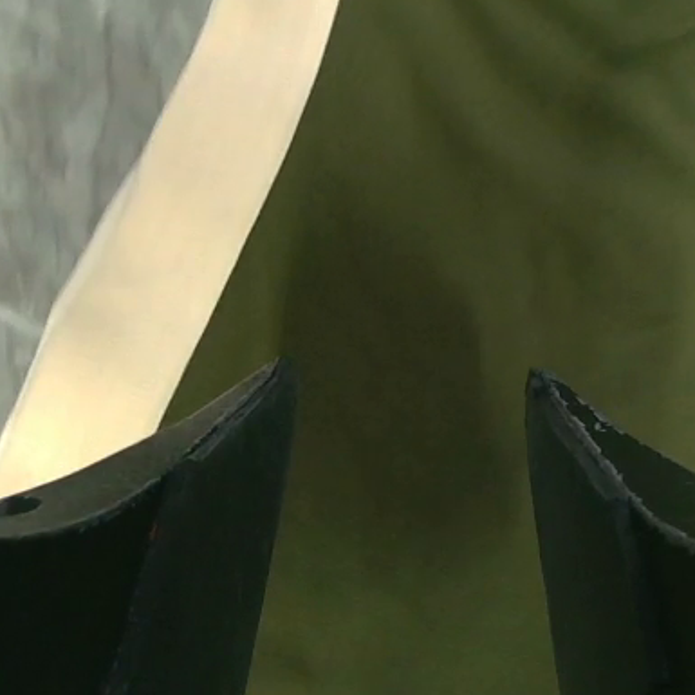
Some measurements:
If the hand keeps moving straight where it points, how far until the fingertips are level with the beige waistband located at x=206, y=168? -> 7.2 centimeters.
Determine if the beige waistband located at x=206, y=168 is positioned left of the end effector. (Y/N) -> Y.
